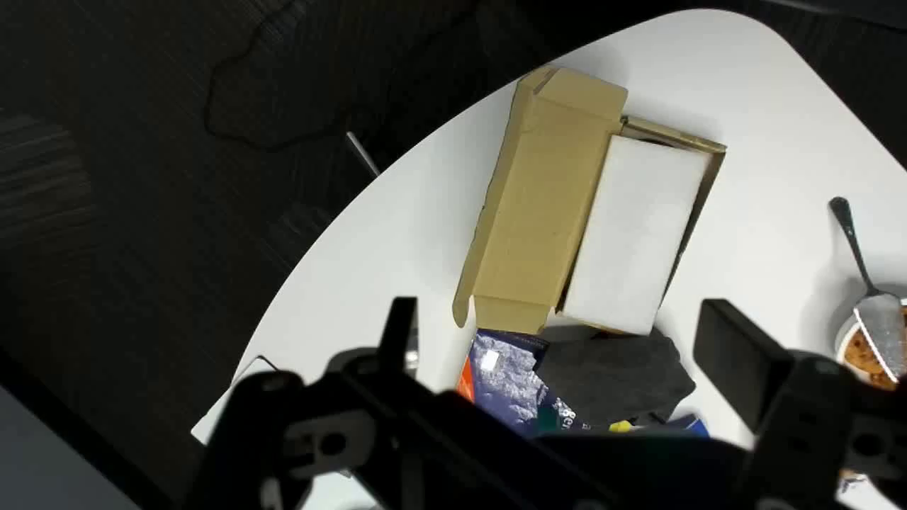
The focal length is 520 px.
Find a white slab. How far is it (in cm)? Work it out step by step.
Pixel: (640, 230)
Edges: (608, 328), (662, 146)
Apparent size = √((662 − 608)² + (328 − 146)²) = 190 px
True size ≈ 23.1 cm
Distance = focal length × true size / apparent size = 520 × 23.1 / 190 = 63.2 cm
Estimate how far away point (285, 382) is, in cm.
10.7
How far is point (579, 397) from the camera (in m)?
0.64
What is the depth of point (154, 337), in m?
1.73
